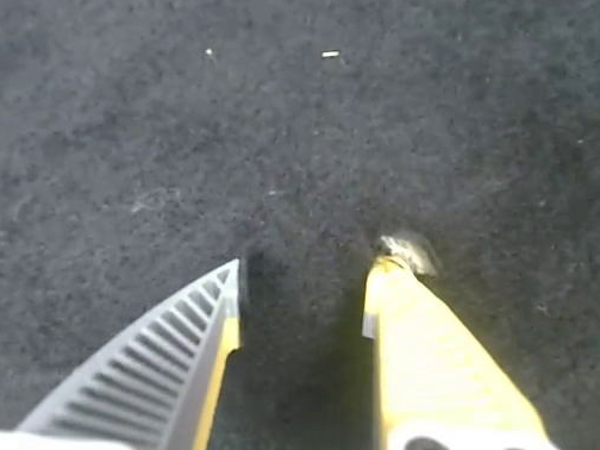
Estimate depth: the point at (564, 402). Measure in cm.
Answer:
13.6
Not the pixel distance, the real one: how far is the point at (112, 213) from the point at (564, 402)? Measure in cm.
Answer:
11.5
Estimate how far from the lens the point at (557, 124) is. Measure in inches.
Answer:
4.5
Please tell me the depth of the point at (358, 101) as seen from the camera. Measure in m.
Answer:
0.111
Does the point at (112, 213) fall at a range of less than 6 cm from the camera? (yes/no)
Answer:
no
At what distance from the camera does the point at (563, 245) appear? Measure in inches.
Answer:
4.9
